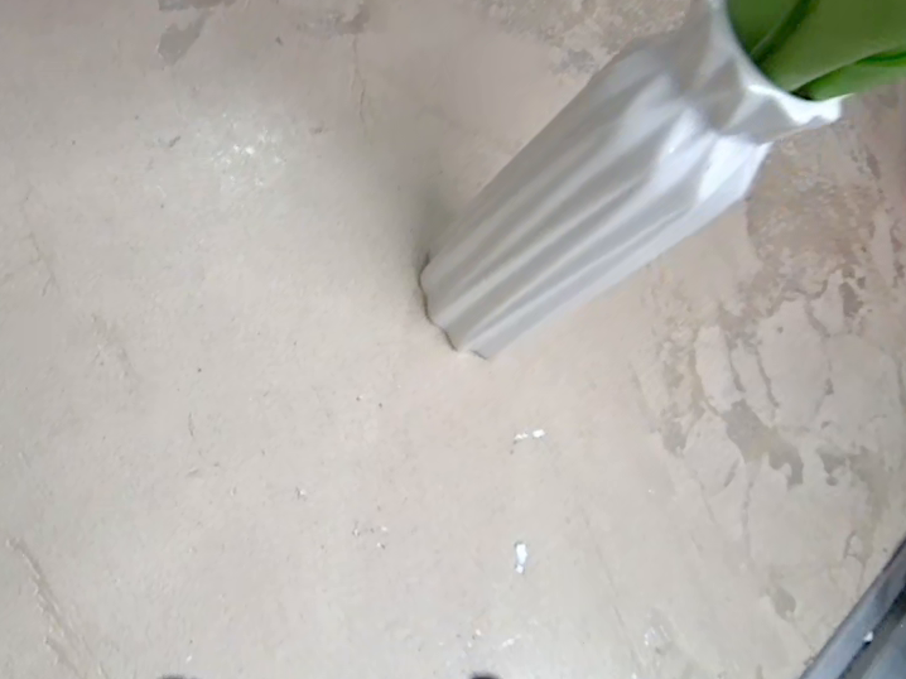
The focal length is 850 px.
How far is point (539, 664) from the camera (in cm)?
33.4
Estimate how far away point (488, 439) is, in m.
0.369
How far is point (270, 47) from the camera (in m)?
0.419
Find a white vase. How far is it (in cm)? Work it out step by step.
Position in the image: (634, 168)
Edge pixels: (555, 116), (668, 249)
Span in the image = √((668 - 555)² + (249 - 116)²) = 175 px
Physical span ≈ 5.7 cm
Distance = focal length × physical span / span in the image = 850 × 5.7 / 175 = 27.7 cm
